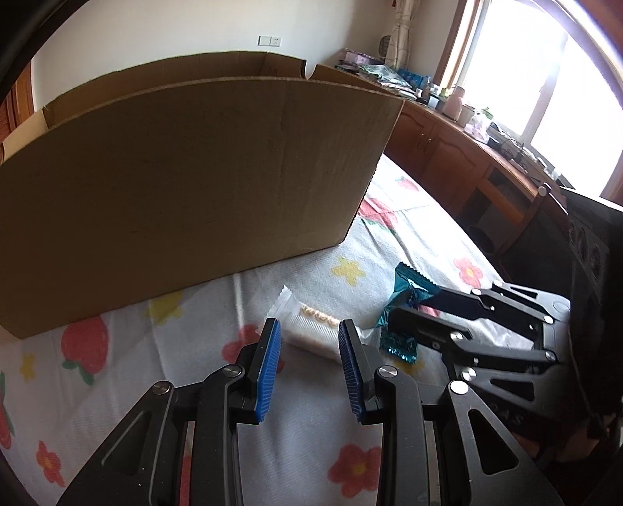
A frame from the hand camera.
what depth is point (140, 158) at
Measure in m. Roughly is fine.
0.07 meters
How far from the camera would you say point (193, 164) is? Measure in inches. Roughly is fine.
3 inches
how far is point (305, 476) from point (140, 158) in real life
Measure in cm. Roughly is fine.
16 centimeters
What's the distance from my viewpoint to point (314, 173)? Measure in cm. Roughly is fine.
12 centimeters
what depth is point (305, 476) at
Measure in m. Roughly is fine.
0.09 meters
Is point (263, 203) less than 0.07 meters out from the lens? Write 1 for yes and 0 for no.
0
